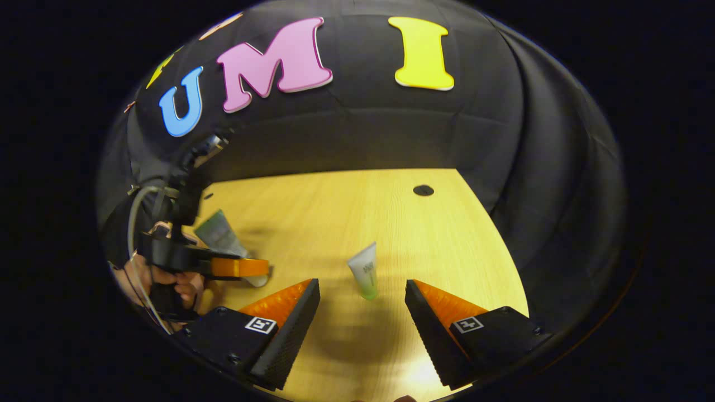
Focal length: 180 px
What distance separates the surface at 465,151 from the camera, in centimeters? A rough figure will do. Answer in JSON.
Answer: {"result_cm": 46}
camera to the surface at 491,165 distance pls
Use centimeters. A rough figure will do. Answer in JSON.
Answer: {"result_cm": 48}
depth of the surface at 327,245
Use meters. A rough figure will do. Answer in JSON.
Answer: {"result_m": 0.32}
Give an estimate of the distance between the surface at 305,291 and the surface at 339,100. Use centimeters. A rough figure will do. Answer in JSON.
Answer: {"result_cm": 47}
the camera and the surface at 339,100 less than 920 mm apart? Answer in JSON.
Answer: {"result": true}
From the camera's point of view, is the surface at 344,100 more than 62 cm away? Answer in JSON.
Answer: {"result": false}
